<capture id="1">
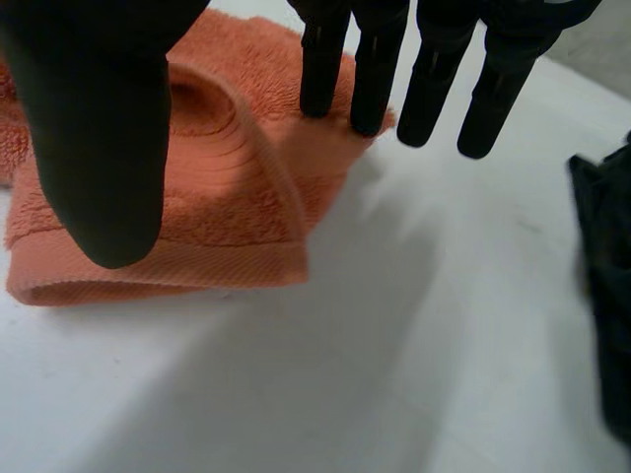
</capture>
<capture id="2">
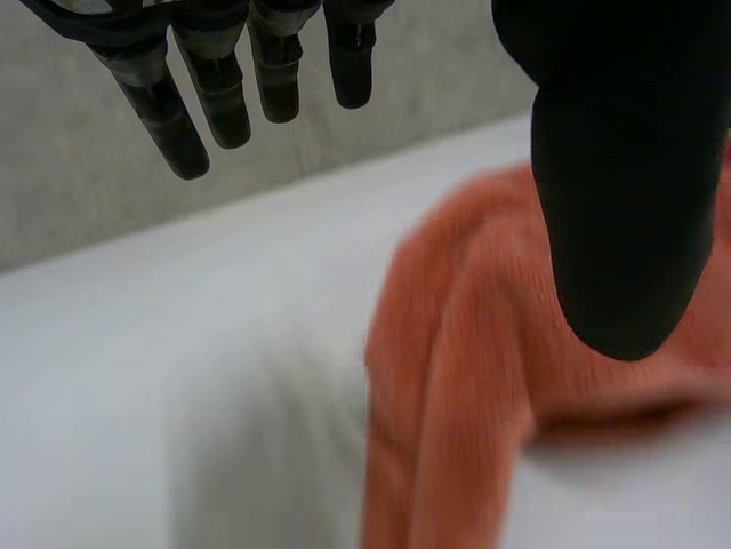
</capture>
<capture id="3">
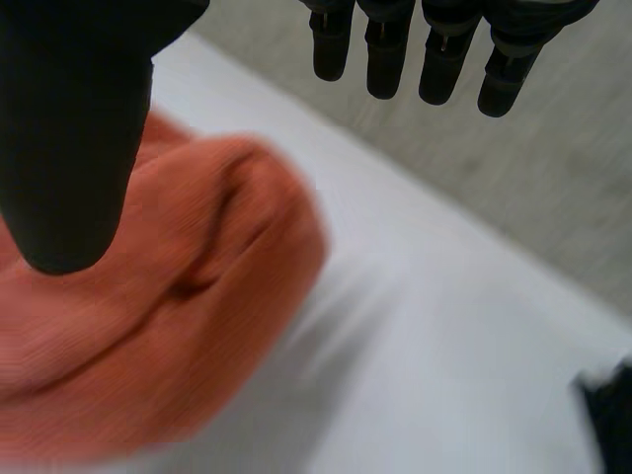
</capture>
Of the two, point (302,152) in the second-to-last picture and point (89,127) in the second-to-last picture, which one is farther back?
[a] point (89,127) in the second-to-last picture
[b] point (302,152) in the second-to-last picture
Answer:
[b]
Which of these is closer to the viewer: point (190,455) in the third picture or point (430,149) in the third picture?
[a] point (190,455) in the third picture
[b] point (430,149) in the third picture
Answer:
[a]
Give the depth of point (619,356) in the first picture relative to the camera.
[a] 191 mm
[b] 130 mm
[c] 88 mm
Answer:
[a]
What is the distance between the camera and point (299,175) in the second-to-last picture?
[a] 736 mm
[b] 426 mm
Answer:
[a]
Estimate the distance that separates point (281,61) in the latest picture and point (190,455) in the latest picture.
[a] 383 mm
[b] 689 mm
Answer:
[b]
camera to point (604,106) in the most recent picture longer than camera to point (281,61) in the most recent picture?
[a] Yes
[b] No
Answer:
[b]
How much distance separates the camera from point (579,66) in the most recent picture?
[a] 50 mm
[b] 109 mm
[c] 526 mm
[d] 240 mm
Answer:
[c]
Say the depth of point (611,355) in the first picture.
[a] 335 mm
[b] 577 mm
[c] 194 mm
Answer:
[c]
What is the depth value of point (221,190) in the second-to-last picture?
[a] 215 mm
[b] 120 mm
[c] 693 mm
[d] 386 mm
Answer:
[c]
